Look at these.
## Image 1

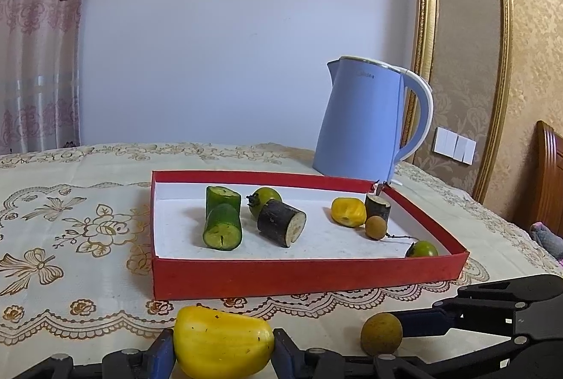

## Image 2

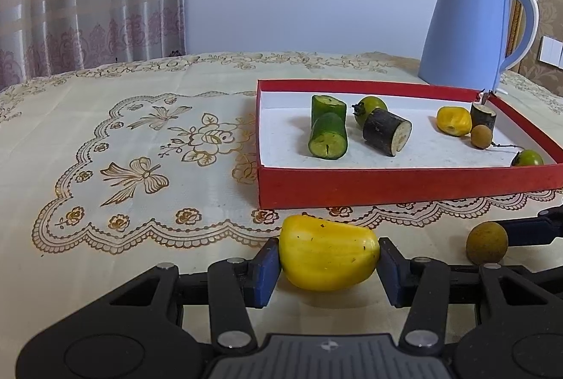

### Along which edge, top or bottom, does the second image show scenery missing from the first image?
bottom

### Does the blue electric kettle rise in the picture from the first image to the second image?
yes

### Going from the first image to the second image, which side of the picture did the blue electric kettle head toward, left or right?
right

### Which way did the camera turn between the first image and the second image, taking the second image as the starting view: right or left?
right

